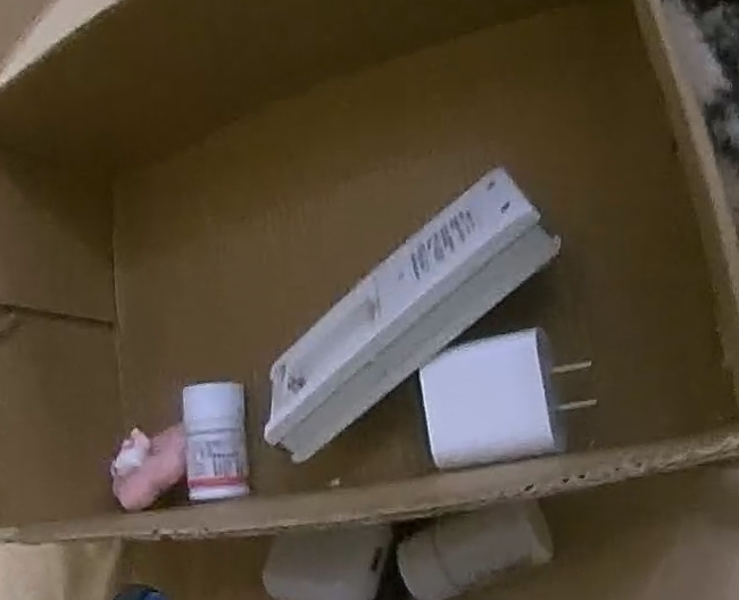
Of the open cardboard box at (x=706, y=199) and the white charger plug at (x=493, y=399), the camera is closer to the open cardboard box.
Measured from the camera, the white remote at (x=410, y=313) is 222 millimetres away.
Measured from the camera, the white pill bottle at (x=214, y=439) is 272 millimetres away.
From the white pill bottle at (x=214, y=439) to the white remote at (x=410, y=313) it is 104 millimetres.
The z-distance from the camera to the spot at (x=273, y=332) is 293 millimetres.
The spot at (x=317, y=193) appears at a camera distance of 294 millimetres.
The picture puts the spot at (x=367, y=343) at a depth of 227 millimetres.
